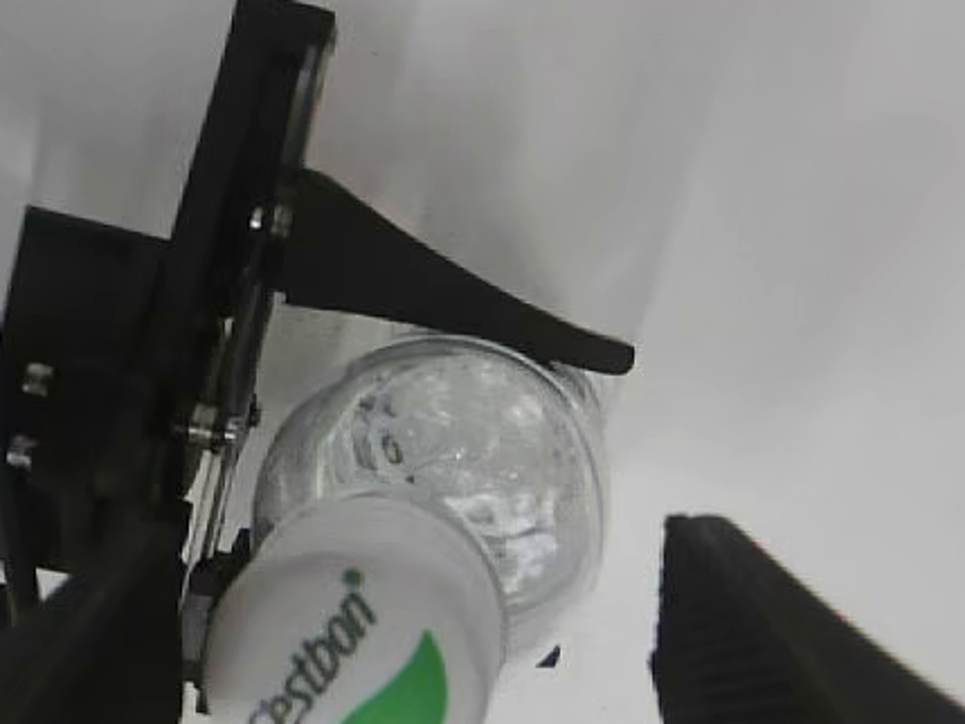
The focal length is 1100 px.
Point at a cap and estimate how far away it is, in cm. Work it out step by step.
Pixel: (361, 635)
Edges: (219, 610), (489, 696)
Apparent span = √((489 − 219)² + (696 − 610)²) = 283 px
Actual span ≈ 2.8 cm
Depth = focal length × actual span / apparent span = 1100 × 2.8 / 283 = 10.9 cm
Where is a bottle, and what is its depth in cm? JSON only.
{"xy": [439, 592], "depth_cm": 10.8}
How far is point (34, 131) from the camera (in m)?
0.124
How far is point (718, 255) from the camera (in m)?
0.267
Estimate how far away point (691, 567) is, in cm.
10.5
